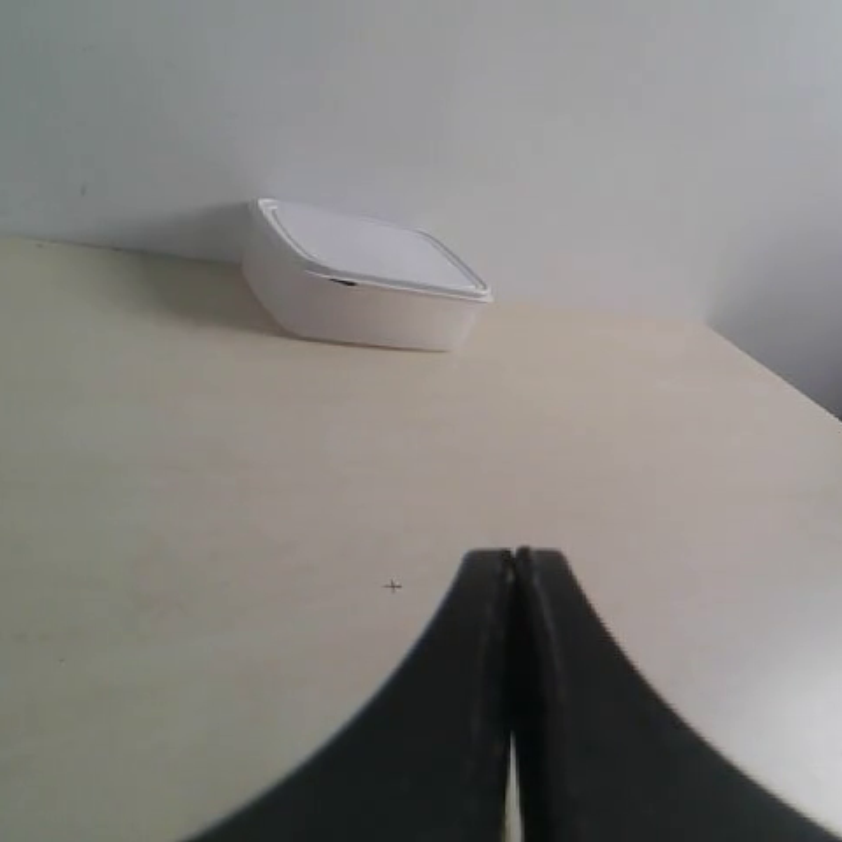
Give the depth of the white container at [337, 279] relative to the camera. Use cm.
Maybe 63.1 cm.
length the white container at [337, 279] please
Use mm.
Probably 196 mm.
